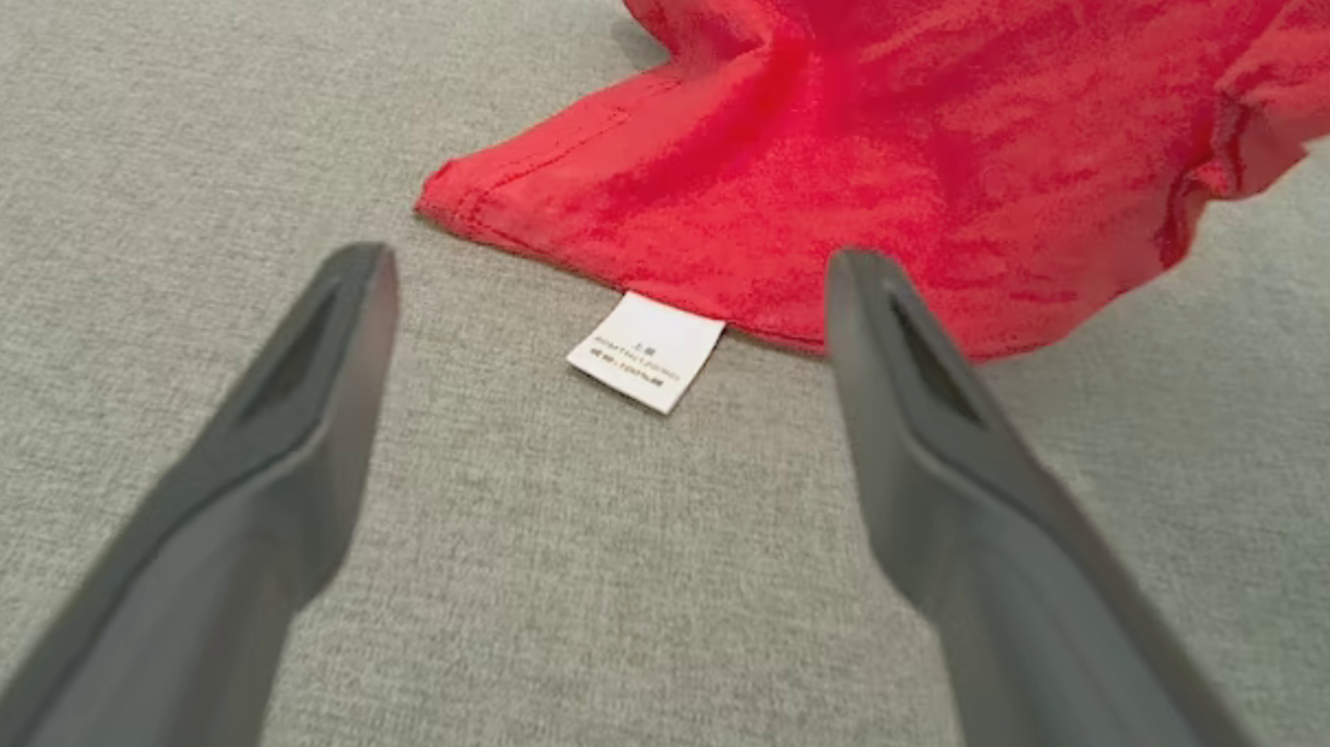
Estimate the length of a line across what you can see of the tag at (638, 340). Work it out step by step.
Real span ≈ 2.5 cm
Opposite edges: (601, 320), (697, 373)
Apparent span = √((697 - 601)² + (373 - 320)²) = 110 px
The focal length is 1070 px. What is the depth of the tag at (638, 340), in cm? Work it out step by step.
Depth = focal length · real span / apparent span = 1070 · 2.5 / 110 = 24.3 cm
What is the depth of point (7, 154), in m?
0.276
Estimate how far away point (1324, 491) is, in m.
0.240
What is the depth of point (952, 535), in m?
0.076
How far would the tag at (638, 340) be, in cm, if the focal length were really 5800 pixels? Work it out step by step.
Depth = focal length · real span / apparent span = 5800 · 2.5 / 110 = 131.8 cm
